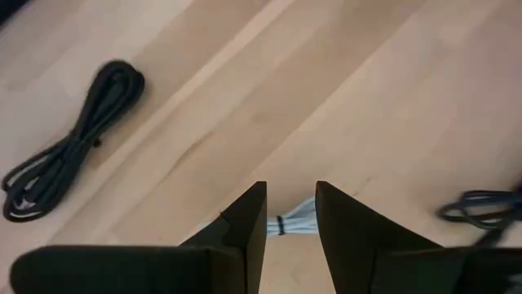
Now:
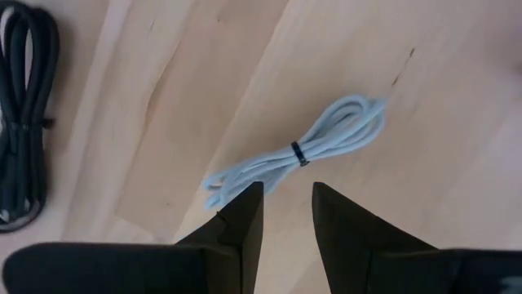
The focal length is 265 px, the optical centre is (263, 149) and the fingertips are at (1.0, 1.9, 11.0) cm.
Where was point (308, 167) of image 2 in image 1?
[285, 237]
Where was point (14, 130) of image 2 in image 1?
[75, 141]
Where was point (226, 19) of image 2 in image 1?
[257, 120]
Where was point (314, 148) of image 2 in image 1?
[292, 224]
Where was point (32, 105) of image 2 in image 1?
[98, 128]
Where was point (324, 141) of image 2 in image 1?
[300, 221]
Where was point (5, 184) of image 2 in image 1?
[43, 177]
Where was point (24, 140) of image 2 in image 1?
[77, 151]
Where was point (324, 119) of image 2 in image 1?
[302, 207]
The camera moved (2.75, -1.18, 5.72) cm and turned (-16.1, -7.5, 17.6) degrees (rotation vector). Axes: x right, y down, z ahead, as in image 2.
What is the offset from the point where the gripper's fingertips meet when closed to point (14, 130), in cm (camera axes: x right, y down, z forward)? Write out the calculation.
In image 1: (75, 141)
Lens distortion: small
With the camera's turn undone = (75, 141) rotated by (16.1, 7.5, -17.6) degrees = (115, 119)
Shift in x = 115 - 14 = 101 px
Pixels from centre = 115 - 263 = -148 px
Depth = (focal length × move right - pixels from centre × move ahead) / shift = (265 × 2.75 - (-148) × 5.72) / 101 = (728.75 - (-846.56)) / 101 = 1575.31 / 101 = 15.6 cm
Right of the camera ≈ -14.9 cm
Down from the camera ≈ -1.1 cm
From the fingertips = (right, down, depth) - fingertips = (-14.9, -1.1, 15.6) - (1.0, 1.9, 11.0) = (-15.9, -3.0, 4.6) cm
If I closed now, would that point be between the fingertips? no
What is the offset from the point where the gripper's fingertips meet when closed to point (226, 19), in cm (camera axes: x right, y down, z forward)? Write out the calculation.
In image 1: (257, 120)
Lens distortion: small
With the camera's turn undone = (257, 120) rotated by (16.1, 7.5, -17.6) degrees = (271, 39)
Shift in x = 271 - 226 = 45 px
Pixels from centre = 271 - 263 = 8 px
Depth = (focal length × move right - pixels from centre × move ahead) / shift = (265 × 2.75 - 8 × 5.72) / 45 = (728.75 - 45.76) / 45 = 682.99 / 45 = 15.2 cm
Right of the camera = (x - centre x) × depth / focal length = (226 - 263) × 15.2 / 265 = -2.1 cm
Down from the camera = (y - centre y) × depth / focal length = (19 - 149) × 15.2 / 265 = -7.5 cm
From the fingertips = (right, down, depth) - fingertips = (-2.1, -7.5, 15.2) - (1.0, 1.9, 11.0) = (-3.1, -9.4, 4.2) cm
If I closed now, would that point be between the fingertips? no
